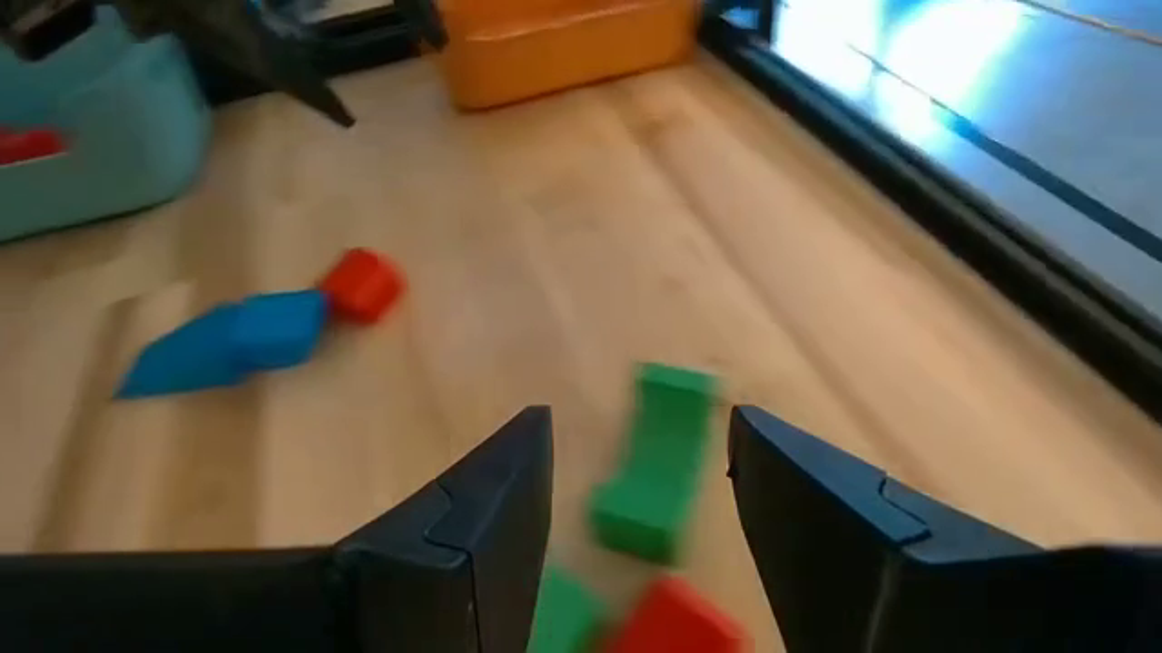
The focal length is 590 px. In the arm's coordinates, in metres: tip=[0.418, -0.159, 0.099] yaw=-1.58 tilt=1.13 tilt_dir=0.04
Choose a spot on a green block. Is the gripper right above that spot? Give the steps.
Green block: pixel (640, 508)
Spot straight below the gripper: (656, 596)
Offset right in the picture: about -0.003 m
Offset up in the picture: about 0.024 m
Picture right, in the arm's axes = (cos(yaw), sin(yaw)) = (cos(-1.58), sin(-1.58)) = (-0.009, -1.000)
Picture up, in the arm's axes = (-sin(yaw), cos(yaw)) = (1.000, -0.009)
Move = offset right * picture right + offset up * picture up = -0.003 * (-0.009, -1.000) + 0.024 * (1.000, -0.009) = (0.024, 0.003) m
Goal = tip + move = (0.418, -0.159) + (0.024, 0.003) = (0.442, -0.156) m
Length of the move = sqrt(0.024^2 + 0.003^2) = 0.024 m
Lined up (within 0.02 m)? 0.024 >= 0.02, so no
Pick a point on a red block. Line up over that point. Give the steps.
Red block: pixel (365, 283)
Spot straight below the gripper: (656, 596)
Offset right in the picture: about -0.126 m
Offset up in the picture: about 0.146 m
Picture right, in the arm's axes = (cos(yaw), sin(yaw)) = (cos(-1.58), sin(-1.58)) = (-0.009, -1.000)
Picture up, in the arm's axes = (-sin(yaw), cos(yaw)) = (1.000, -0.009)
Move = offset right * picture right + offset up * picture up = -0.126 * (-0.009, -1.000) + 0.146 * (1.000, -0.009) = (0.147, 0.125) m
Goal = tip + move = (0.418, -0.159) + (0.147, 0.125) = (0.565, -0.034) m
Length of the move = sqrt(0.147^2 + 0.125^2) = 0.193 m
Lined up already (within 0.02 m)? 0.193 >= 0.02, so no
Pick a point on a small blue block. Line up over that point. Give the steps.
Small blue block: pixel (280, 323)
Spot straight below the gripper: (656, 596)
Offset right in the picture: about -0.156 m
Offset up in the picture: about 0.120 m
Picture right, in the arm's axes = (cos(yaw), sin(yaw)) = (cos(-1.58), sin(-1.58)) = (-0.009, -1.000)
Picture up, in the arm's axes = (-sin(yaw), cos(yaw)) = (1.000, -0.009)
Move = offset right * picture right + offset up * picture up = -0.156 * (-0.009, -1.000) + 0.120 * (1.000, -0.009) = (0.121, 0.155) m
Goal = tip + move = (0.418, -0.159) + (0.121, 0.155) = (0.539, -0.004) m
Length of the move = sqrt(0.121^2 + 0.155^2) = 0.197 m
Lined up already (within 0.02 m)? 0.197 >= 0.02, so no
